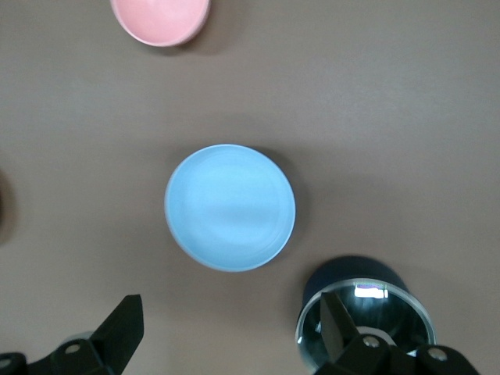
What's the left-right and up-down distance between where the gripper is pointing and the blue plate @ (230, 202)? Left 20 mm and up 3 mm.
Shift needed to aim at the pink plate @ (157, 23), excluding any forward motion? Left 125 mm and up 269 mm.
How far is the pink plate @ (157, 23) from me, looking through this camera? 439 mm.
distance from camera to the blue plate @ (230, 202)? 468 mm.
